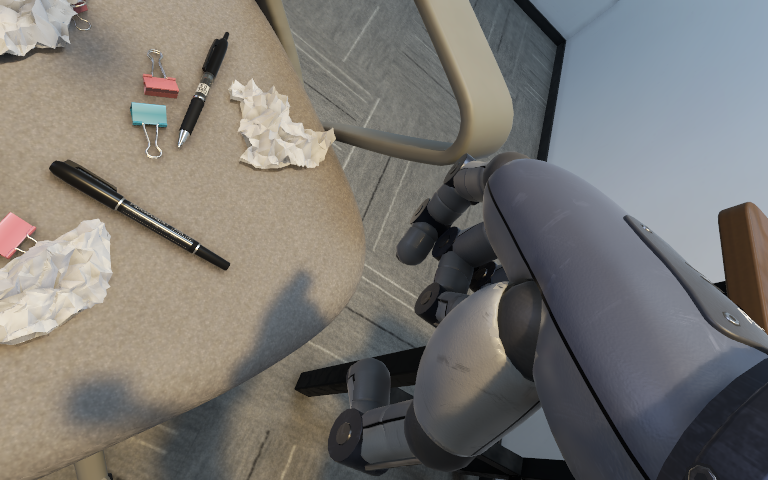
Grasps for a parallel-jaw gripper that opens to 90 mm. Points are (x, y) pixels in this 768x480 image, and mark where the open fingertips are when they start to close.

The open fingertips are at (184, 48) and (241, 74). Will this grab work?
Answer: Yes

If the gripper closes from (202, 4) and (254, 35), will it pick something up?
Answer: No

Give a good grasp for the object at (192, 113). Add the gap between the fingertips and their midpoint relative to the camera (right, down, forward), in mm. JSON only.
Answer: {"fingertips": [[186, 78], [220, 96]], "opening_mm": 31, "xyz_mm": [-163, -138, 406]}

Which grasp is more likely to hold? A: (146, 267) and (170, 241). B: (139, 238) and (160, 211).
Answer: B

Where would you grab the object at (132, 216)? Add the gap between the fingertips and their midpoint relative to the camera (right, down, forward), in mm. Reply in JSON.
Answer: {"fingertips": [[132, 238], [157, 206]], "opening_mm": 32, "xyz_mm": [-181, -14, 342]}

